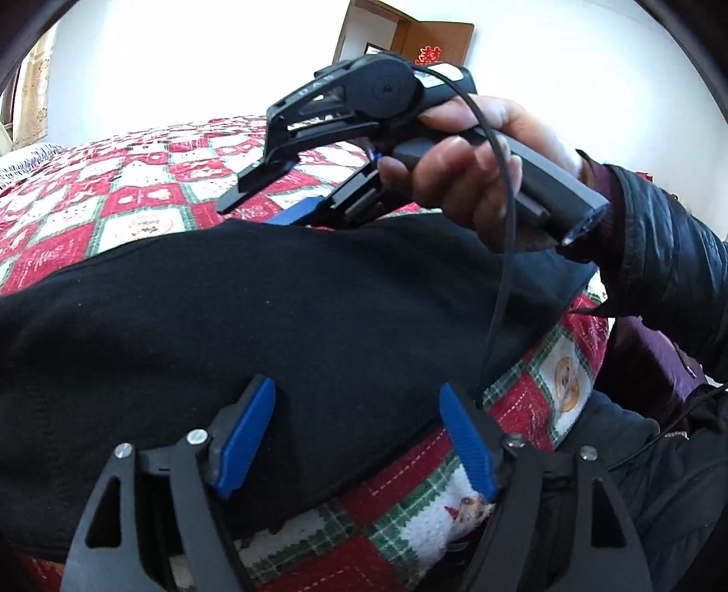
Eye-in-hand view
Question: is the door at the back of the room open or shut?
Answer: open

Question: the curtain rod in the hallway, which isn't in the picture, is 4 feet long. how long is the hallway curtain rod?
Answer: the hallway curtain rod is 4 feet long.

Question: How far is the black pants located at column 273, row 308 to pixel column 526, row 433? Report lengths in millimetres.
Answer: 180

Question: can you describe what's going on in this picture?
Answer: someone in a dark jacket is holding a black gripper tool over some dark fabric spread on a bed. the bed has a red, white and green patchwork-style cover, and the walls behind are plain white. another gripper's jaws with blue pads poke in from the bottom of the view.

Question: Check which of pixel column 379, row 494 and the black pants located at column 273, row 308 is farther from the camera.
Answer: black pants located at column 273, row 308

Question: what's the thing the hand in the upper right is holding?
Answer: a black handheld gripper with a cable

